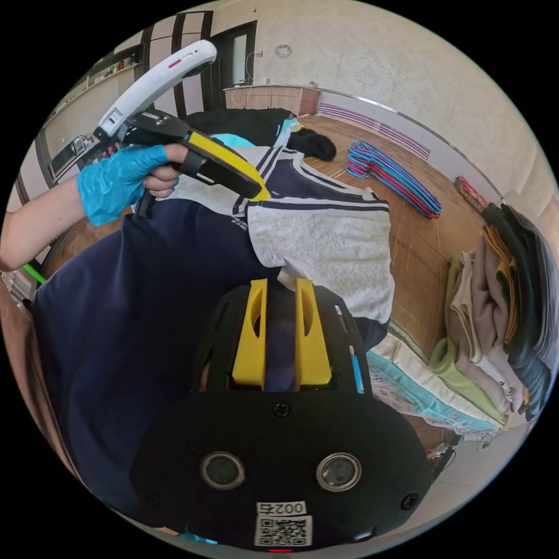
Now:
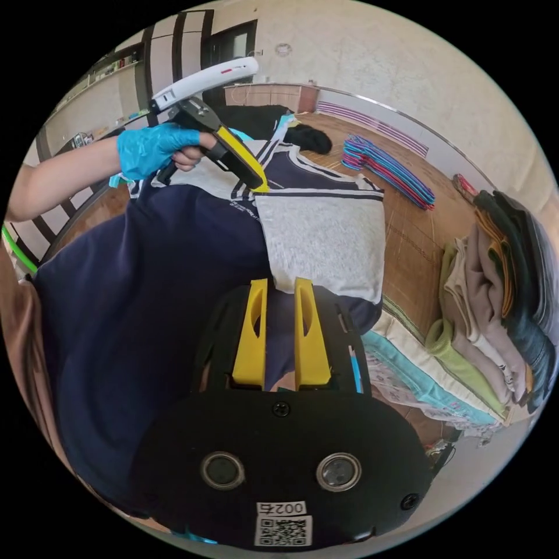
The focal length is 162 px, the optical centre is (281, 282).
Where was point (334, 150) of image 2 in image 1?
[338, 156]
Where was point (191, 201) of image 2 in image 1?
[191, 218]
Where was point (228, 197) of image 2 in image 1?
[230, 212]
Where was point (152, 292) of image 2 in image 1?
[154, 320]
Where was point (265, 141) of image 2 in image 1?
[268, 148]
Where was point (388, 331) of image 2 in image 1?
[394, 355]
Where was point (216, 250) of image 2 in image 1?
[219, 275]
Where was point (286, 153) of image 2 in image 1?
[290, 161]
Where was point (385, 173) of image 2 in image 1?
[392, 181]
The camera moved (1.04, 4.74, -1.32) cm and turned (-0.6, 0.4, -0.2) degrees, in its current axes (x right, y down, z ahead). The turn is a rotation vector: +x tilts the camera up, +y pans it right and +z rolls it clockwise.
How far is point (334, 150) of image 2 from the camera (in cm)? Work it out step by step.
In image 1: (338, 156)
Lens distortion: too large to triangulate
Depth by eye ≈ 71.1 cm
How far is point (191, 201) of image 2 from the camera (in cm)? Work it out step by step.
In image 1: (191, 218)
Lens distortion: too large to triangulate
Depth by eye ≈ 34.7 cm
